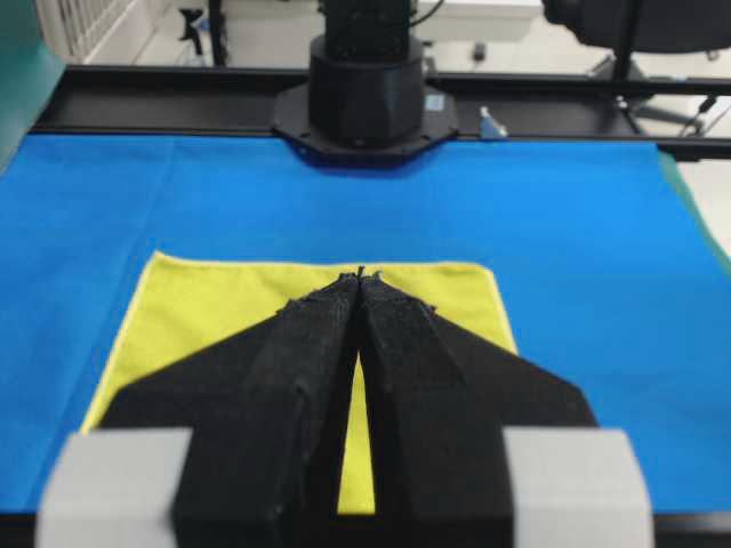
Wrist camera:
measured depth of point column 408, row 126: 795 millimeters
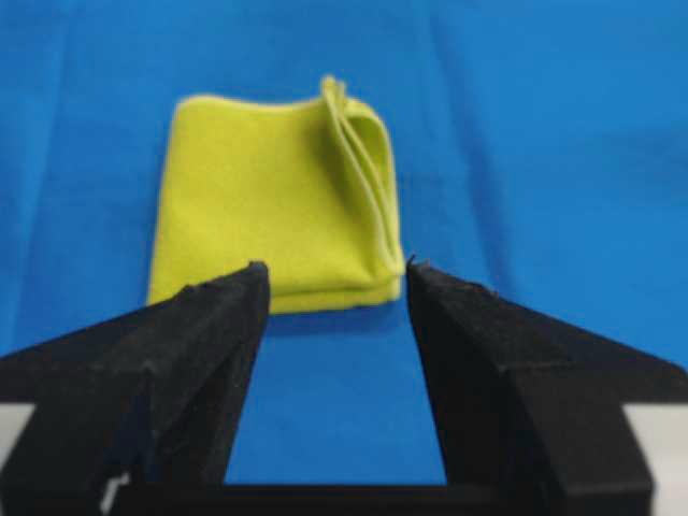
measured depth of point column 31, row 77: 482 millimeters
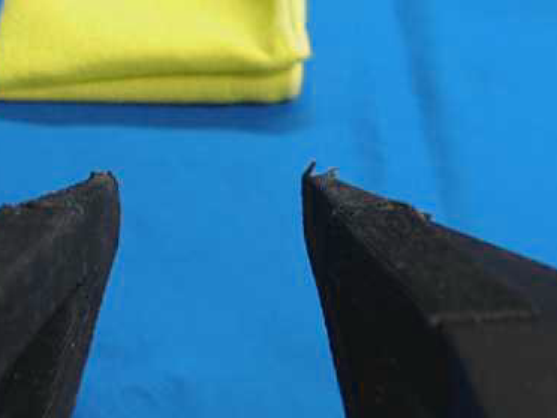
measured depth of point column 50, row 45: 404 millimeters
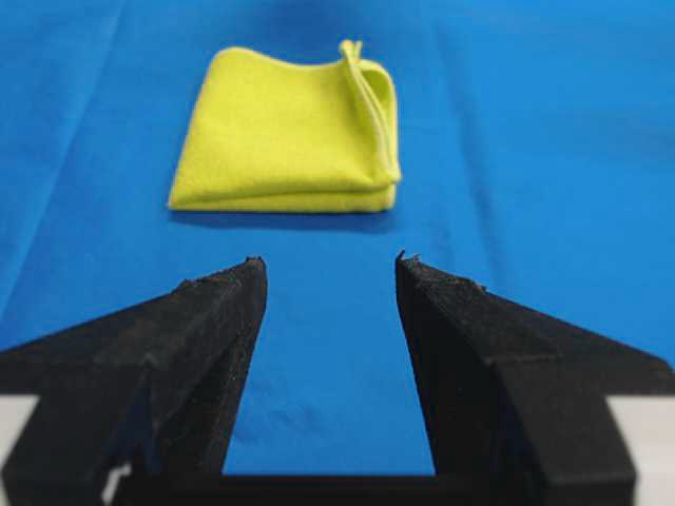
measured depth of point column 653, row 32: 554 millimeters
